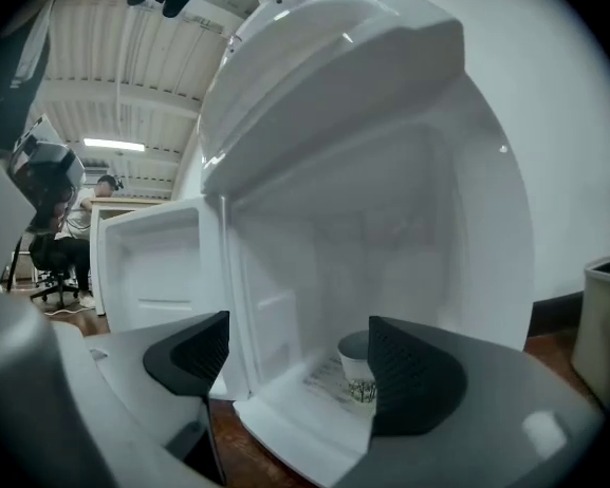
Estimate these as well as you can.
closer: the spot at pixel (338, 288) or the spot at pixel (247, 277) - the spot at pixel (247, 277)
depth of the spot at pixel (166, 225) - 0.232 m
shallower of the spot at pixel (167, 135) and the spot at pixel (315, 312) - the spot at pixel (315, 312)
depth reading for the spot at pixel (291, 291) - 0.276 m
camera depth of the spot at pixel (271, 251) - 0.259 m
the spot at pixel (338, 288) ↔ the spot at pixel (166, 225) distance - 0.347 m
